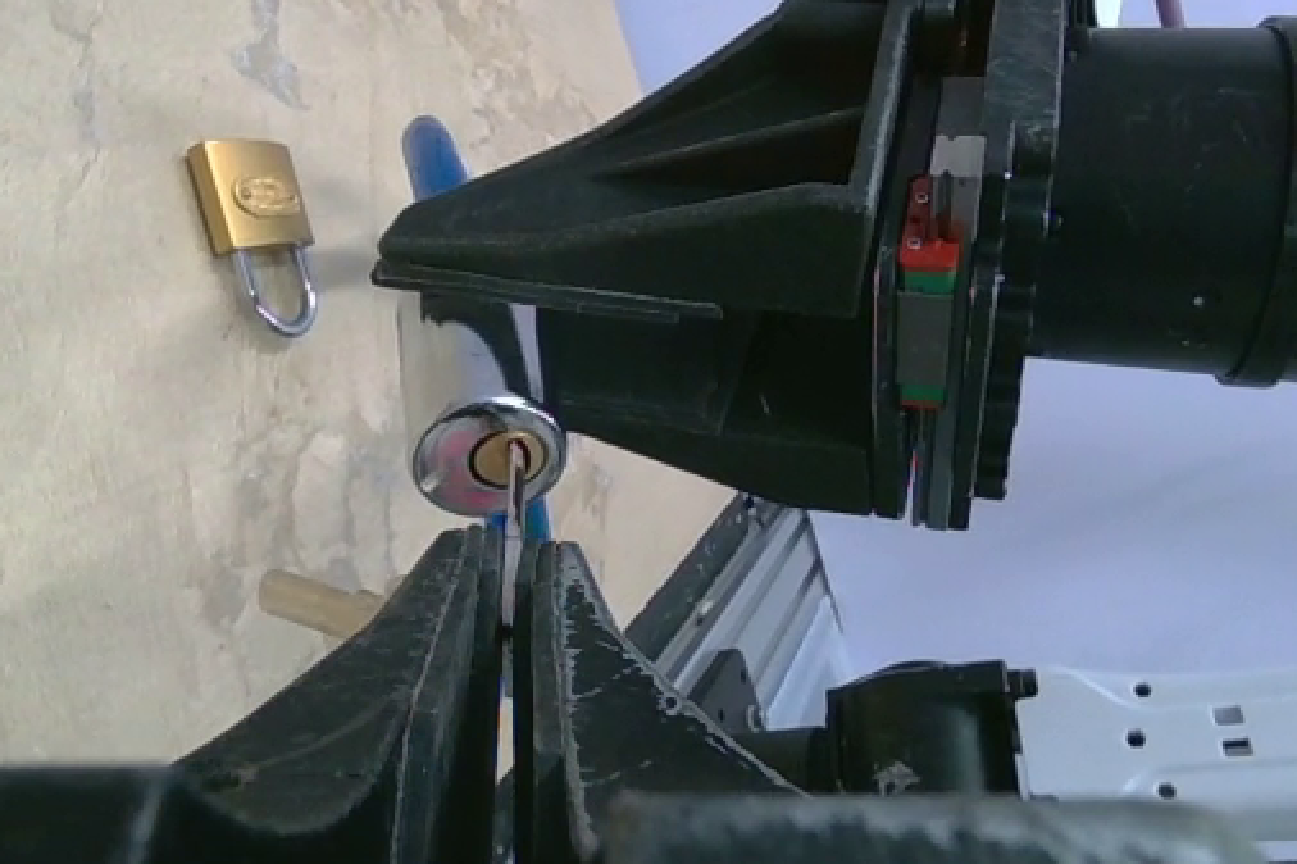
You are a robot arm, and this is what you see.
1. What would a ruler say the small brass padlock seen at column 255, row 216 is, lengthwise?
~58 mm.
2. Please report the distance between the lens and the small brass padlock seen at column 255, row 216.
~313 mm.
